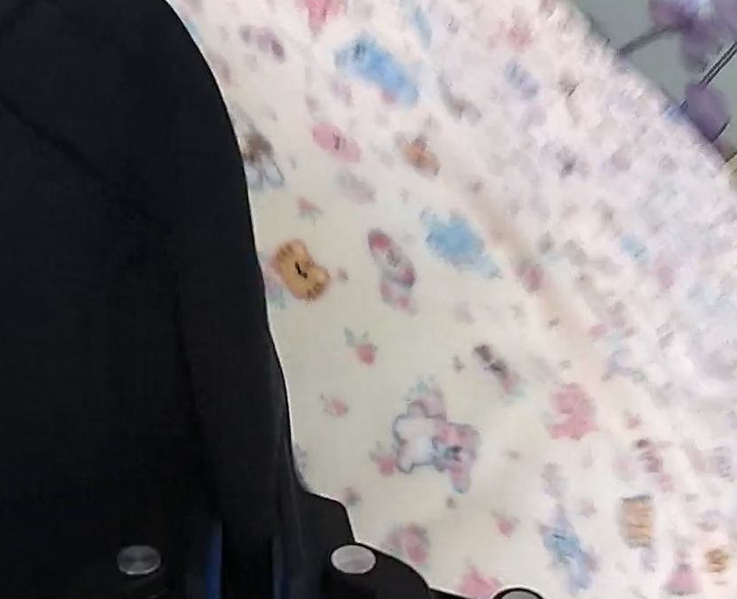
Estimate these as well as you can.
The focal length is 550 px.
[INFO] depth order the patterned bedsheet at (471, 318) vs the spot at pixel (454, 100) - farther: the spot at pixel (454, 100)
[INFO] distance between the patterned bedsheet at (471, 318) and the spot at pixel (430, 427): 2.3 inches
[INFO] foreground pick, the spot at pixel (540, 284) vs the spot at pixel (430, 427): the spot at pixel (430, 427)
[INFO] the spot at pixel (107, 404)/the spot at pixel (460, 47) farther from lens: the spot at pixel (460, 47)
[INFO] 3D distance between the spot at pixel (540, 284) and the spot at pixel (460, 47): 8.3 inches
